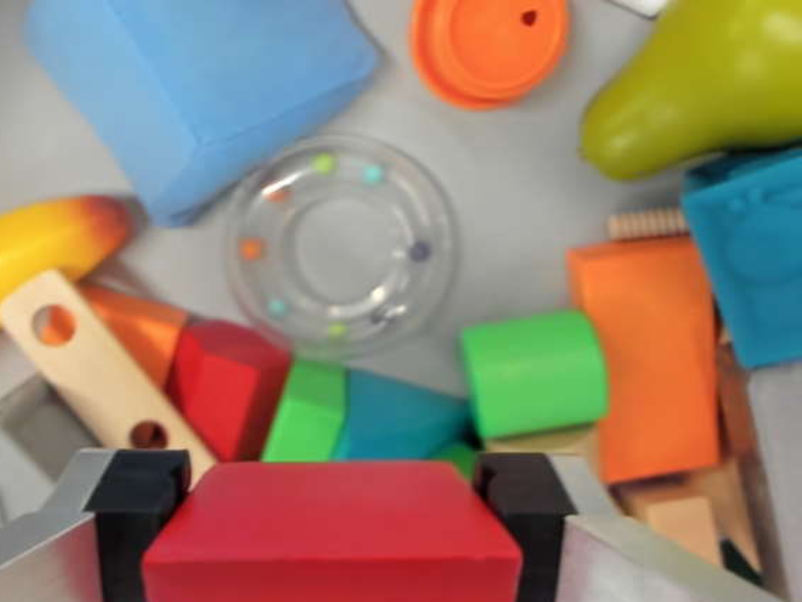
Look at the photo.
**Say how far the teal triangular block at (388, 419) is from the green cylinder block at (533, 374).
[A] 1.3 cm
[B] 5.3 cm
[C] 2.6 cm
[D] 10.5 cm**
B

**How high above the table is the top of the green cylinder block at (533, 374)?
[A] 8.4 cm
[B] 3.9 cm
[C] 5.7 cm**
B

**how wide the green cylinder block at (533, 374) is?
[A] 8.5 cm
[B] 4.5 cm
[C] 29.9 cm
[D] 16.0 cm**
B

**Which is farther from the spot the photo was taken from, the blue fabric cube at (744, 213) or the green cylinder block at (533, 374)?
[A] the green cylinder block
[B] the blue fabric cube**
A

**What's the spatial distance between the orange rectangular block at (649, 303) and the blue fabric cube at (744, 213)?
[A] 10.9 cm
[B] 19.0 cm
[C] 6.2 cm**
C

